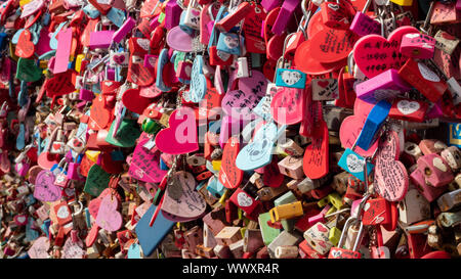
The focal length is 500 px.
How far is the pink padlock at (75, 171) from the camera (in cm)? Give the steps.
Opposite edges: (74, 162), (74, 180)
Physical span ≈ 5.9 cm
Apparent span = 180 - 162 = 18 px
Depth = focal length × physical span / apparent span = 500 × 5.9 / 18 = 163.9 cm
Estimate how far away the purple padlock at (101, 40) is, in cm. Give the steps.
Opposite edges: (89, 40), (112, 38)
Physical span ≈ 7.1 cm
Apparent span = √((112 - 89)² + (40 - 38)²) = 23 px
Depth = focal length × physical span / apparent span = 500 × 7.1 / 23 = 154.3 cm
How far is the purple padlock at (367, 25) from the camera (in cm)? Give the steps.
Opposite edges: (350, 26), (381, 26)
Physical span ≈ 4.6 cm
Apparent span = 381 - 350 = 31 px
Depth = focal length × physical span / apparent span = 500 × 4.6 / 31 = 74.2 cm
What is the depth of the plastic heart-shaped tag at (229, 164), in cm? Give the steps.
Opposite edges: (237, 137), (228, 188)
Physical span ≈ 10.6 cm
Apparent span = √((237 - 228)² + (188 - 137)²) = 52 px
Depth = focal length × physical span / apparent span = 500 × 10.6 / 52 = 101.9 cm
